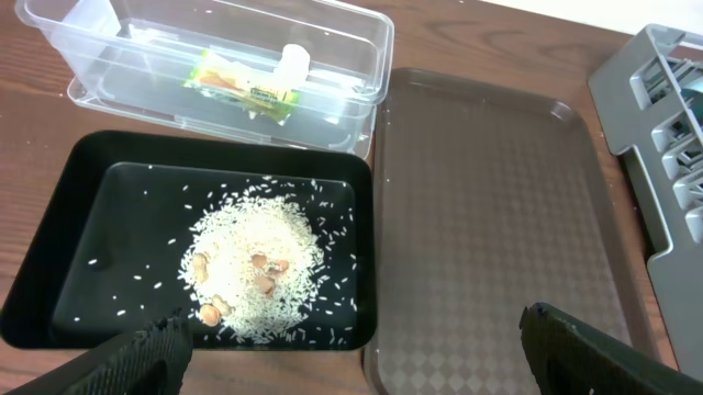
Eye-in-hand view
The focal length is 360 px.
In the direction the gripper is pointing, how far off is the black tray at pixel (x=115, y=215)? In mm, please. Format: JSON
Answer: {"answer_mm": 217}
How should I move, left or right, to get my gripper in line with the black tray at pixel (x=115, y=215)? Format: JSON
Answer: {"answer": "left"}
